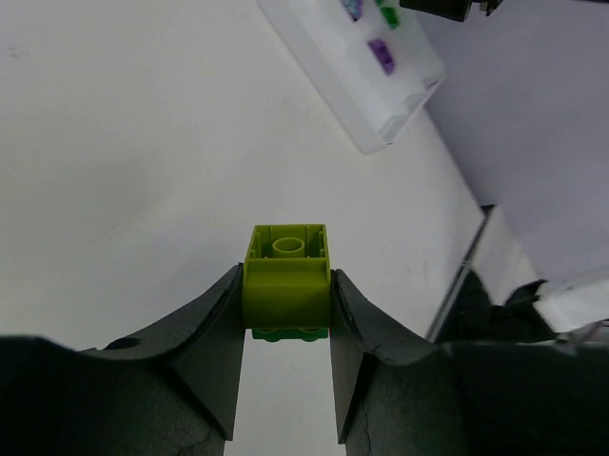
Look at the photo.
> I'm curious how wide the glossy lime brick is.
3.0 centimeters
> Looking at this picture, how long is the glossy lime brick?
4.9 centimeters
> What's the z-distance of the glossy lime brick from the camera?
13.3 centimeters
